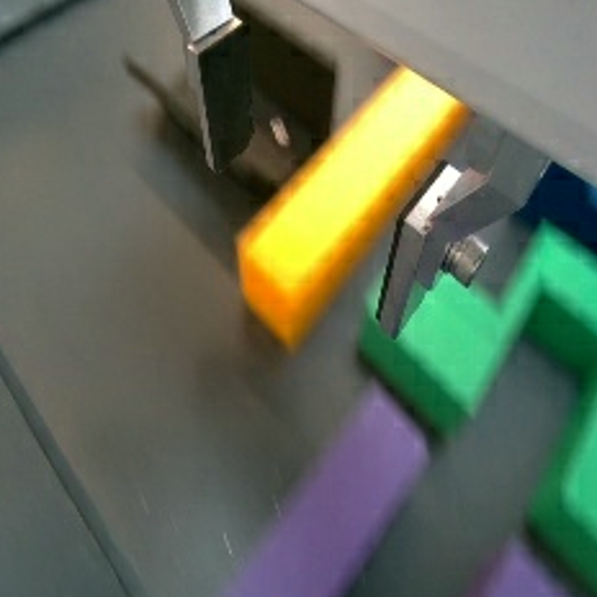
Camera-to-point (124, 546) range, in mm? In this image, the depth of point (124, 546) is roughly 180 millimeters.
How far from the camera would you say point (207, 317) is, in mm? The estimated depth of point (207, 317) from the camera is 231 millimeters.
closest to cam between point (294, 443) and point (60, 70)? Of point (294, 443) and point (60, 70), the shallower in depth is point (294, 443).
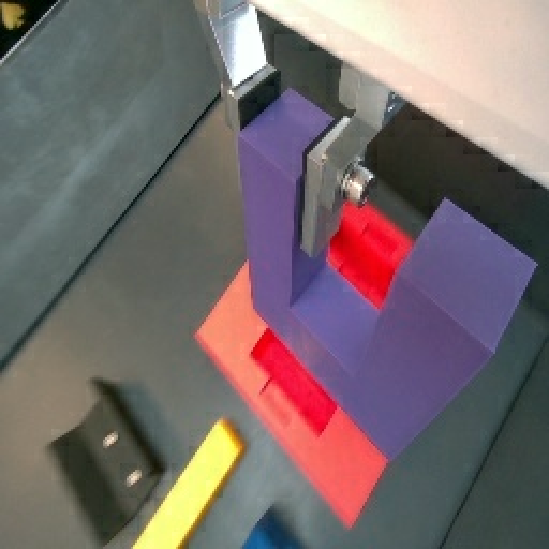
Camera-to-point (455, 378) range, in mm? In this image, the depth of point (455, 378) is roughly 102 millimeters.
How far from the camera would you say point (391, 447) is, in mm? The estimated depth of point (391, 447) from the camera is 156 millimeters.
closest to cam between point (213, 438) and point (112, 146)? Of point (213, 438) and point (112, 146), the shallower in depth is point (213, 438).
